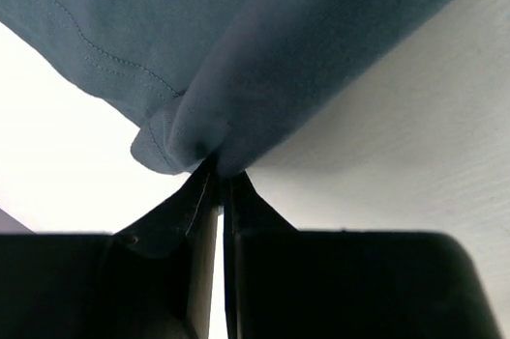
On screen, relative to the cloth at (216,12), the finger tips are lower.
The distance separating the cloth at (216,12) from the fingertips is 6.2 cm.
